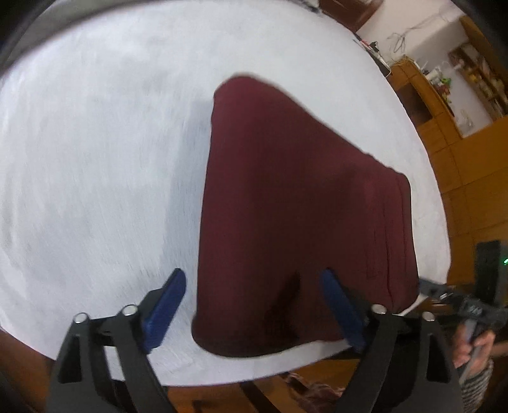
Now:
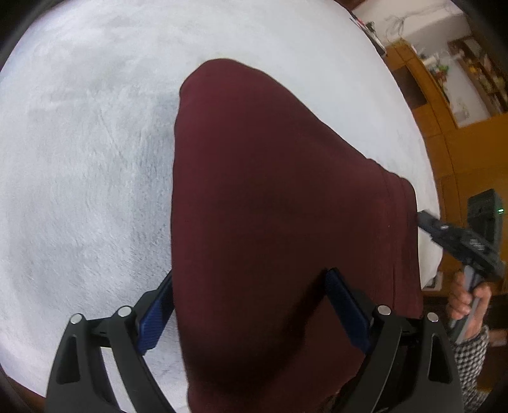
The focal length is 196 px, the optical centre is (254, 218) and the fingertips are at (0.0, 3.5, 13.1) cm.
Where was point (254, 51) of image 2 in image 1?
[270, 69]
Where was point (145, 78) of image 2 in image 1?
[181, 89]
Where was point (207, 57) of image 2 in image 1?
[230, 74]
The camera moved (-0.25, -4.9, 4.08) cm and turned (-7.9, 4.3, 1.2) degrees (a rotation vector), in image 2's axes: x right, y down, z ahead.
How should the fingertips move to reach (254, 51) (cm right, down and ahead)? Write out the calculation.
In image 1: (270, 69)
Lens distortion: too large to triangulate
Estimated depth ≈ 17.6 cm
Right of the camera ≈ 0.0 cm
Down from the camera ≈ -20.5 cm
From the fingertips = (right, down, depth) - fingertips = (0.0, -20.5, 17.6) - (0.0, 3.5, 13.1) = (0.0, -24.0, 4.5) cm
Would closing now pinch that exact spot? no
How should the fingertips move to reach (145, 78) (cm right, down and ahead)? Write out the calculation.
In image 1: (181, 89)
Lens distortion: too large to triangulate
Estimated depth ≈ 11.5 cm
Right of the camera ≈ -9.3 cm
Down from the camera ≈ -11.8 cm
From the fingertips = (right, down, depth) - fingertips = (-9.3, -11.8, 11.5) - (0.0, 3.5, 13.1) = (-9.3, -15.3, -1.6) cm
Would closing now pinch that exact spot? no
